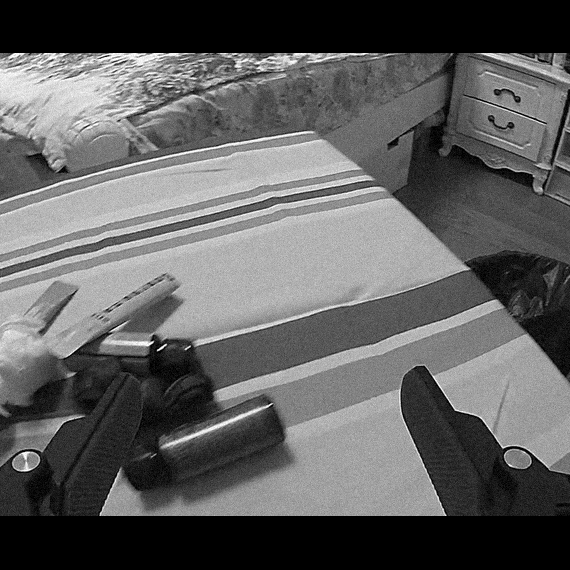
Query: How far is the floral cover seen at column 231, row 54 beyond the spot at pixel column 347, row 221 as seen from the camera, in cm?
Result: 42.9
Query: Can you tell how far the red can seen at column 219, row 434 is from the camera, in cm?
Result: 15.7
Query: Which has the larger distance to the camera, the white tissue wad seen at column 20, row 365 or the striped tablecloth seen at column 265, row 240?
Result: striped tablecloth
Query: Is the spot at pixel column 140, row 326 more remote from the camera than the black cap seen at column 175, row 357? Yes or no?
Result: yes
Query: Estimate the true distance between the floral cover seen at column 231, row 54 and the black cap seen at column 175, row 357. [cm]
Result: 73.5
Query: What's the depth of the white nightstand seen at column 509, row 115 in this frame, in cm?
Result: 143.2
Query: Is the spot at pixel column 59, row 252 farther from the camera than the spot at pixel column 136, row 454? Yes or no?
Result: yes
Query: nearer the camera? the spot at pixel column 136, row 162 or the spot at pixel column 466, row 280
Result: spot at pixel column 466, row 280
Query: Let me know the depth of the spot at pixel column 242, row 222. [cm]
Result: 29.6
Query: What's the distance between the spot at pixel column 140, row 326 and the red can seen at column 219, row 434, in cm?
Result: 9.5
